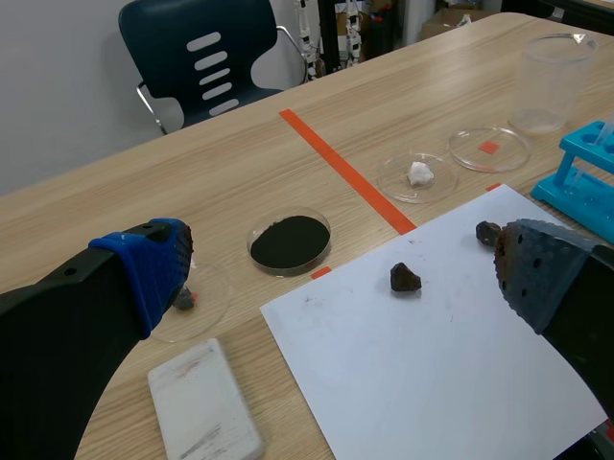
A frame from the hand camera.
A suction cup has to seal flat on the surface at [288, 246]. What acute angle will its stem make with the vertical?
3 deg
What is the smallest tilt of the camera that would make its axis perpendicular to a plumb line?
45 deg
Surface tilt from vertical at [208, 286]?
89 deg
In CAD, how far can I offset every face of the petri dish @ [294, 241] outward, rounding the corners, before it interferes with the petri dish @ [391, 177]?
80 millimeters
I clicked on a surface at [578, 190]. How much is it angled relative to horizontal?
1 deg
